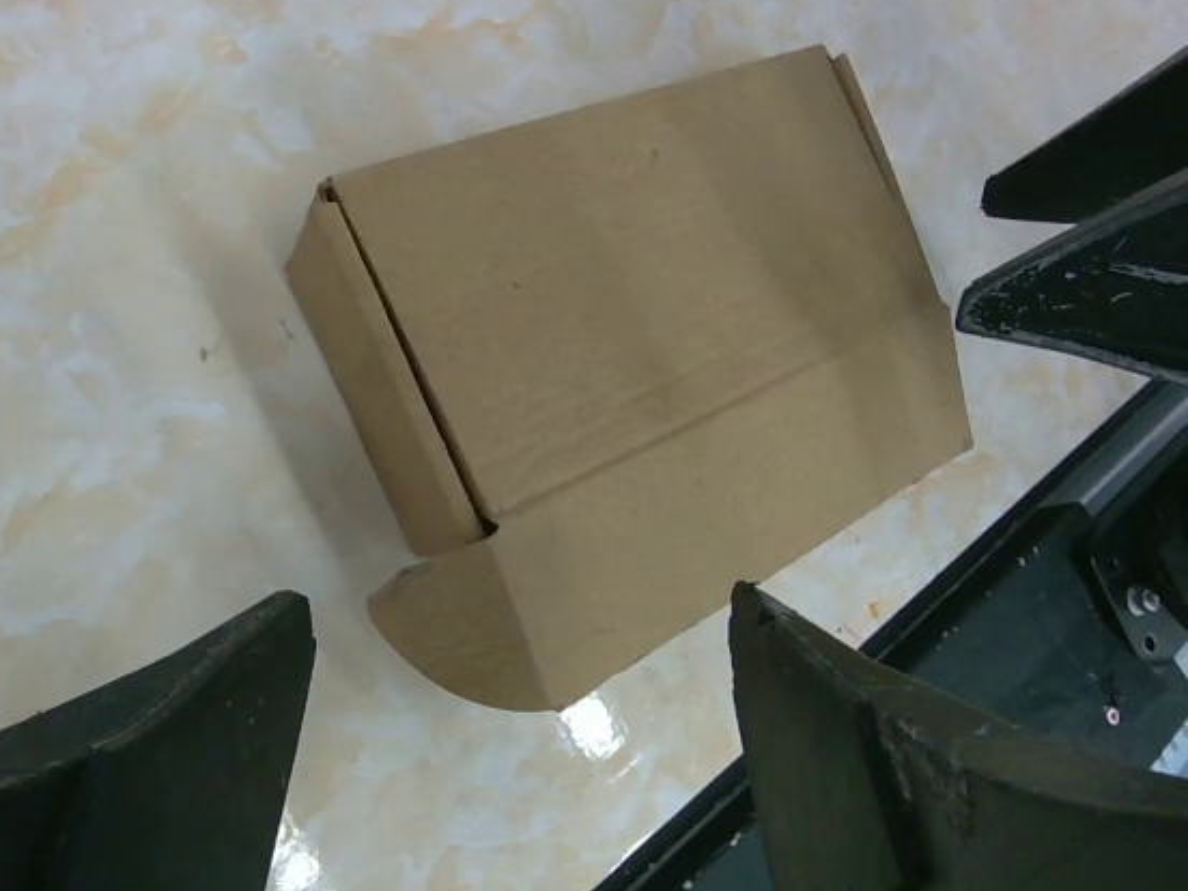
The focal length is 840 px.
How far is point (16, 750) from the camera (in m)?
0.079
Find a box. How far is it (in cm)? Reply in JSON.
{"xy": [635, 338], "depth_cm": 22.0}
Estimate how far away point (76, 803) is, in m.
0.071
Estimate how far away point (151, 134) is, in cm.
23.0
